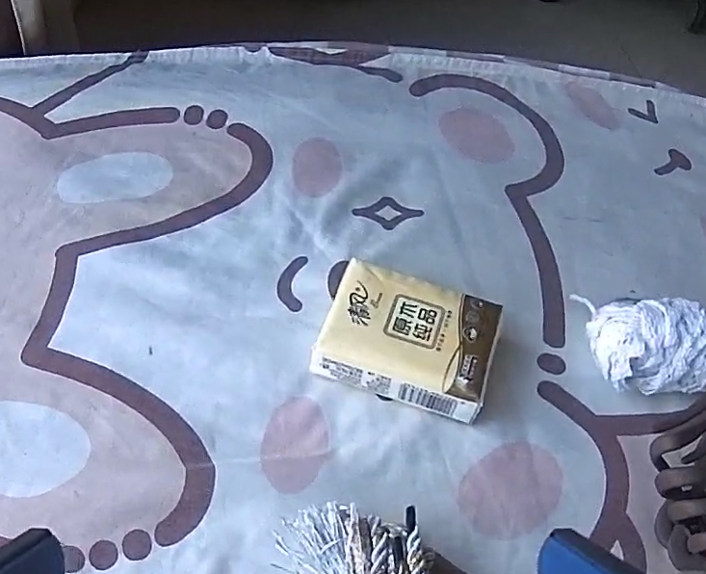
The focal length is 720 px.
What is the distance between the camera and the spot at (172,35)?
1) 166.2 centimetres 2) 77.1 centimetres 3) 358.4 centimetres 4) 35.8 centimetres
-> 2
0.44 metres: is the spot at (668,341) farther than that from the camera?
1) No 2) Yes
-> 1
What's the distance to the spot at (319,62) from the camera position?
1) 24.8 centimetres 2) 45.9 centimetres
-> 2
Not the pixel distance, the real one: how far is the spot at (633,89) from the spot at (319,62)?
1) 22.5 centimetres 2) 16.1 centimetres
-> 1
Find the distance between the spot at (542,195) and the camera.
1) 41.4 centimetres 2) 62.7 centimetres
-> 1
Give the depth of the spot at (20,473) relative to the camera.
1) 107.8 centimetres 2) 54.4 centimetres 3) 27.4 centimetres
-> 3
